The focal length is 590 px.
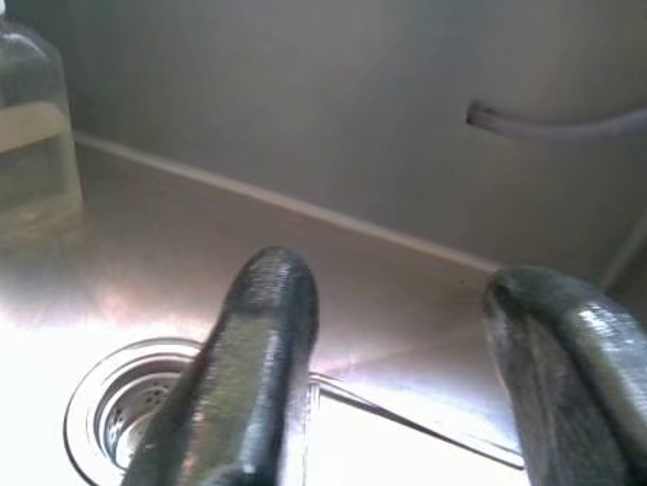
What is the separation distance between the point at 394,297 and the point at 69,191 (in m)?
0.248

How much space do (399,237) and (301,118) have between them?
12.1 cm

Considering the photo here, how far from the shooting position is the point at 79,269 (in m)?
0.404

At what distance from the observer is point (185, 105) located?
0.448 metres

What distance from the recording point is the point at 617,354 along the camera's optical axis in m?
0.065

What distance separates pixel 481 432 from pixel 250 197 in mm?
252

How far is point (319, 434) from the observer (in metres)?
0.336

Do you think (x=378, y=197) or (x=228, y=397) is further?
(x=378, y=197)

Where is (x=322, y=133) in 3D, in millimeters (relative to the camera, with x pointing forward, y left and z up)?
(428, 1, 80)

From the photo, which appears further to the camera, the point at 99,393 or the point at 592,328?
the point at 99,393

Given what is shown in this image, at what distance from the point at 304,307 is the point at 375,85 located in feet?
1.096

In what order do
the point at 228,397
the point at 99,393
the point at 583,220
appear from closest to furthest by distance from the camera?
the point at 228,397 < the point at 99,393 < the point at 583,220

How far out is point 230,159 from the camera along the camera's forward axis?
1.538 ft

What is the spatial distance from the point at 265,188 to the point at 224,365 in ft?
1.371

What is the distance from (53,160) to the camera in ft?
1.298

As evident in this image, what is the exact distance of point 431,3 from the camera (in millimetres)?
350

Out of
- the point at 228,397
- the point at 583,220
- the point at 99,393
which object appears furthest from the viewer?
the point at 583,220

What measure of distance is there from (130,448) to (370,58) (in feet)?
0.921

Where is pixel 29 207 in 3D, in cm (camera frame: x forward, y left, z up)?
(40.4, 20.5, 2.5)

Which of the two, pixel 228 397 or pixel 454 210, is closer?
pixel 228 397

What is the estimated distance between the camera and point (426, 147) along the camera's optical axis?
1.342 ft

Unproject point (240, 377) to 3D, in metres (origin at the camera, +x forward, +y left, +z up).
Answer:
(0.062, 0.009, -0.014)

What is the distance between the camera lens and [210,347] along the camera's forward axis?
0.068m
